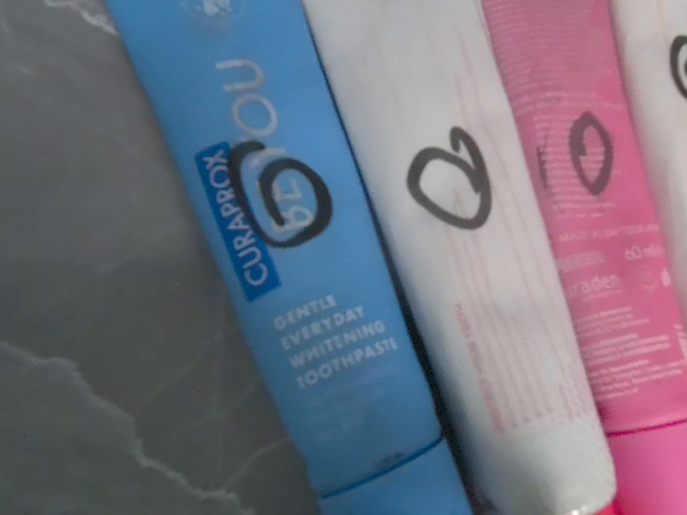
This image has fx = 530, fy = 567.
the spot at column 82, row 149 vs the spot at column 497, row 436 nearer: spot at column 497, row 436
estimated depth of the spot at column 624, row 70 (m): 0.142
distance camera to the spot at column 605, row 245 (m): 0.121
the spot at column 435, row 469 distance from lens (m): 0.100
the spot at column 246, row 257 depth value (m): 0.111
